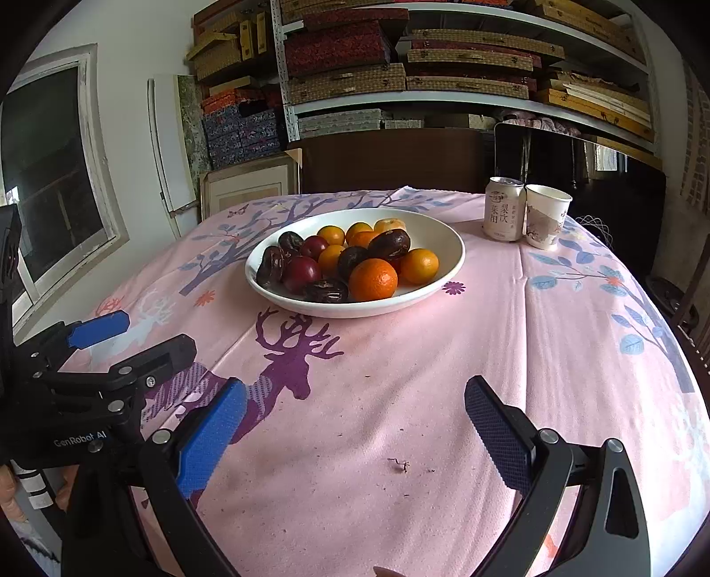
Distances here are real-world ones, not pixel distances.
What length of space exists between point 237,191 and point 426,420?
1435 mm

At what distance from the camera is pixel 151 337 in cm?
26.6

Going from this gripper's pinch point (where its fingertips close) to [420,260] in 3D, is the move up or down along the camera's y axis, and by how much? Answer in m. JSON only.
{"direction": "up", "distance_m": 0.078}

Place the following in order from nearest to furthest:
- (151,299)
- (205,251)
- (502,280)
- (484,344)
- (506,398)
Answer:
(506,398) → (484,344) → (502,280) → (151,299) → (205,251)

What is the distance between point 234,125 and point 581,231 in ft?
5.312

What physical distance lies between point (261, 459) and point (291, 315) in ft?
0.496

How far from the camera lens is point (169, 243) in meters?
1.235

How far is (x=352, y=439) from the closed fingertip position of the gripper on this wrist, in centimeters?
6.1

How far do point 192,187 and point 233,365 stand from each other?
5.099 feet

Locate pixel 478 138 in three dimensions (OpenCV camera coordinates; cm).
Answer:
(49.9, -67.5, 89.8)

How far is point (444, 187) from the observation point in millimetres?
1053

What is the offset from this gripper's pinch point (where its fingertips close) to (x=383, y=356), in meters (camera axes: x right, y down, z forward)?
(0.021, 0.007, 0.089)

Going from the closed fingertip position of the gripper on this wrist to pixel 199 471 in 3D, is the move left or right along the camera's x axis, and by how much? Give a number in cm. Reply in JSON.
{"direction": "left", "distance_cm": 5.0}

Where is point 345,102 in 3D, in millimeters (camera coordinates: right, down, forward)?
(-51, -882, 968)

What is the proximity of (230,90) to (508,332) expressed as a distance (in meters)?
1.732

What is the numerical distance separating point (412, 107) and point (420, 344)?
129.2 cm

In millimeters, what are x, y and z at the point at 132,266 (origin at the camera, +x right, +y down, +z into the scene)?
(-1115, -182, 1011)

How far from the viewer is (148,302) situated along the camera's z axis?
0.323m

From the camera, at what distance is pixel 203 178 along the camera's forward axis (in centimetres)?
127.1

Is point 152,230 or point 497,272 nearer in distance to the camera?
point 497,272

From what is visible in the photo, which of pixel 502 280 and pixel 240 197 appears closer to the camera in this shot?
pixel 502 280

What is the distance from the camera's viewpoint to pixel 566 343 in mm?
189

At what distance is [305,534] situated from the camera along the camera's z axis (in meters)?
0.110

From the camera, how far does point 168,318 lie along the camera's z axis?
29.3 cm

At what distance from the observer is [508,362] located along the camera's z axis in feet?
0.627

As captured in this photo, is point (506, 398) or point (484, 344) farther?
point (484, 344)

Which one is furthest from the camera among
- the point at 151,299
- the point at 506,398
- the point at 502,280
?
the point at 151,299
